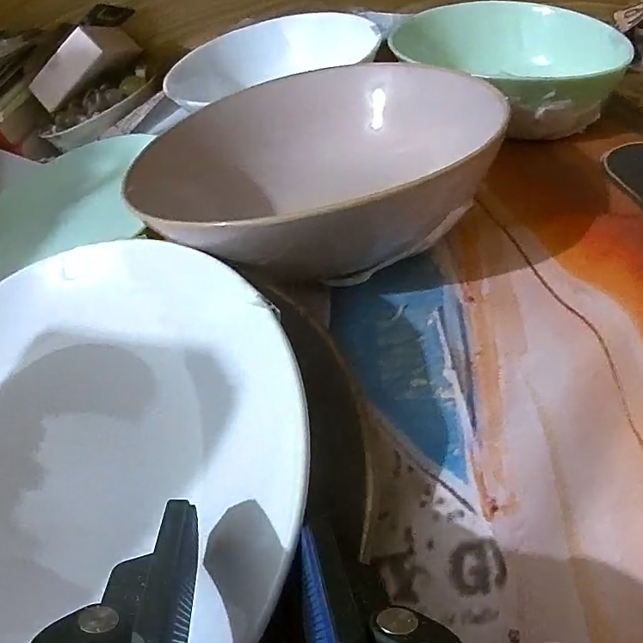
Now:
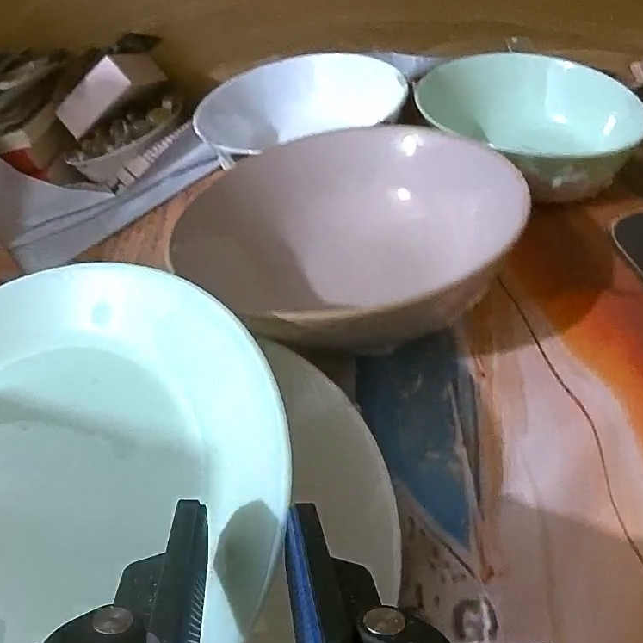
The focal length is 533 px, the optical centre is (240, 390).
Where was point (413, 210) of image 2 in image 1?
[386, 135]
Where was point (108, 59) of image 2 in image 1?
[79, 30]
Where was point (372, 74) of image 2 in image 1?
[345, 27]
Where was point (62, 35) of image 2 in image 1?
[35, 13]
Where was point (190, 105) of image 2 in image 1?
[163, 72]
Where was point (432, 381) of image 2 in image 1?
[415, 309]
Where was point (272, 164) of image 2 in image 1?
[238, 105]
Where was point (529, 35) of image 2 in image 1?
out of view
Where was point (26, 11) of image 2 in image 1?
out of view
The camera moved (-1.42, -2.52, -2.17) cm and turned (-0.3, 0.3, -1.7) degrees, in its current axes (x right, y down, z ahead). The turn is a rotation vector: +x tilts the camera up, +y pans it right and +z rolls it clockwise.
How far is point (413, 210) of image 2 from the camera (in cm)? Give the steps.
In image 1: (386, 135)
Lens distortion: too large to triangulate
Depth by eye ≈ 25.1 cm
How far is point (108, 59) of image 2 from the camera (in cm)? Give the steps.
In image 1: (79, 30)
Lens distortion: too large to triangulate
Depth by eye ≈ 34.1 cm
